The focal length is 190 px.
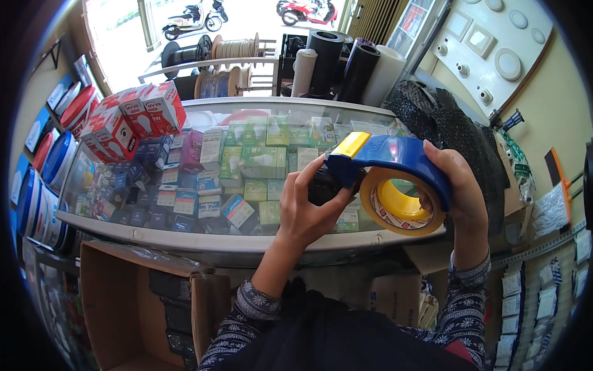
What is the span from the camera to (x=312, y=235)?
263 millimetres

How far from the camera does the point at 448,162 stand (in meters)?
0.137

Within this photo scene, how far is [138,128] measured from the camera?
0.345 meters

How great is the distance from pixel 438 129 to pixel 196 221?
2.247ft

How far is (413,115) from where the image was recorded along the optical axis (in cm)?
48.2

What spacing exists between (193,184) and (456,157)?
616mm

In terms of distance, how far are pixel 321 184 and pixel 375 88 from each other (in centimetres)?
130.5

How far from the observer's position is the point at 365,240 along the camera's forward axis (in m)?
0.336

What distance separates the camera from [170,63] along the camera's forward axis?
0.922m

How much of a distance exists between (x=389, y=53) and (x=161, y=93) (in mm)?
1355

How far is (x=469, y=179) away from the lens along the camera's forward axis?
131mm

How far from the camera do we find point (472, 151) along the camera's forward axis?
1.157 ft

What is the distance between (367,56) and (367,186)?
1.143 metres

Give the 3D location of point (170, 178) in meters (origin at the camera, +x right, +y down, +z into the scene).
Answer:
(-0.367, -0.022, 0.477)

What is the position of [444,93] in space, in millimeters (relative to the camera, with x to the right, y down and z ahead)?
(429, -274, 393)

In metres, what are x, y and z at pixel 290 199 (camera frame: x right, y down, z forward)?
(-0.007, 0.018, 0.248)

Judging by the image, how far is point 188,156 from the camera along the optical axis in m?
0.464
